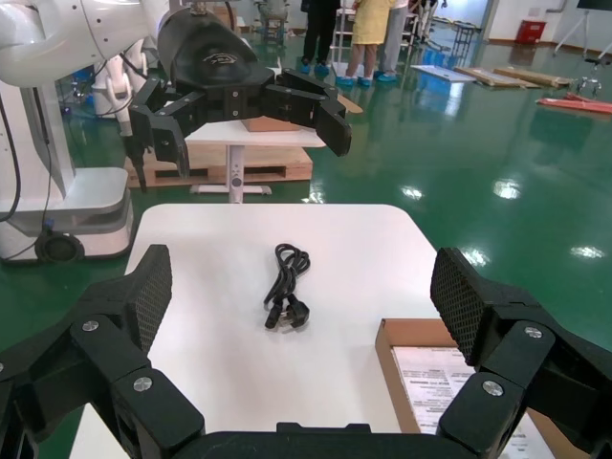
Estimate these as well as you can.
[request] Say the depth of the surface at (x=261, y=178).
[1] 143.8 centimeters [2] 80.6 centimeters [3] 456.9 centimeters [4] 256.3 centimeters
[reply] 4
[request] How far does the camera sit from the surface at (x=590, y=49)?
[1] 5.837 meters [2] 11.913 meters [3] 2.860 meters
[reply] 1
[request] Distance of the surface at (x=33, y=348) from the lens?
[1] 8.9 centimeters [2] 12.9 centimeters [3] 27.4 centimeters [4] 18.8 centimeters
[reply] 1
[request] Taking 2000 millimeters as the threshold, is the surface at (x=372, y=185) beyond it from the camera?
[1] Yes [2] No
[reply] 1
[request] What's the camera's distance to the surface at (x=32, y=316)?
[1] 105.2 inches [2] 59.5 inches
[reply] 2
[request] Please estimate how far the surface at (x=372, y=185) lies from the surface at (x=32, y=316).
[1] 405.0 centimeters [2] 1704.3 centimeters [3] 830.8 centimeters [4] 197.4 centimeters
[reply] 4
